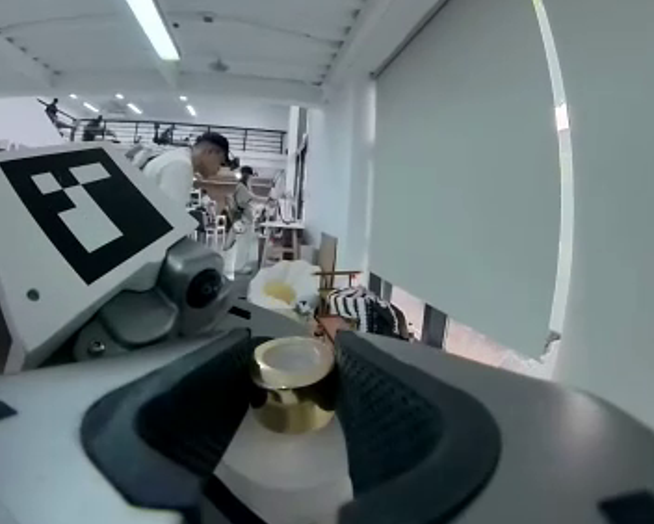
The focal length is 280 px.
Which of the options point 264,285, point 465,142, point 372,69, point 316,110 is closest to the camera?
point 465,142

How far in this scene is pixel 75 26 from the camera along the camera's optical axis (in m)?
1.492

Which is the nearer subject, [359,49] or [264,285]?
[359,49]

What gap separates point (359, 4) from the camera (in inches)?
66.80

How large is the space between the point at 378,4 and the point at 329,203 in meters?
2.099

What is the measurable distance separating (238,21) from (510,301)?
9.564ft

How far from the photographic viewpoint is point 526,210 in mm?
1021

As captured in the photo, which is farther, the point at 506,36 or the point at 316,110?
the point at 316,110

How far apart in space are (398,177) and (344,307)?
1.081 meters

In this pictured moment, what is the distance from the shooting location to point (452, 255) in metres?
1.513

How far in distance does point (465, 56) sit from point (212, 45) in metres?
2.562

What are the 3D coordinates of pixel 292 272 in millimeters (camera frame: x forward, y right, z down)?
(3389, -408, 129)

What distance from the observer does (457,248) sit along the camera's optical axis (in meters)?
1.462

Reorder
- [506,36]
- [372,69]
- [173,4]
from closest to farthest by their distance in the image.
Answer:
[506,36] < [173,4] < [372,69]

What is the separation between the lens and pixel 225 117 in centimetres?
422.4

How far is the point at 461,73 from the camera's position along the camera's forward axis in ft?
4.128

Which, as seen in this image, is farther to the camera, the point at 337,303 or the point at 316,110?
the point at 316,110

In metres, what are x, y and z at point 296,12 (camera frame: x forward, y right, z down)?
(1.787, -0.214, -2.114)

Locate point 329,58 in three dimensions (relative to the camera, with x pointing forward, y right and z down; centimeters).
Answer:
(262.4, 8.4, -226.1)

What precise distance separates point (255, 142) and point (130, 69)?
2.374 metres

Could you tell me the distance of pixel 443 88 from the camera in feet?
4.696

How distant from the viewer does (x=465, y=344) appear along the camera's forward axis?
1.753 metres

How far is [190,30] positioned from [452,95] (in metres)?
2.513
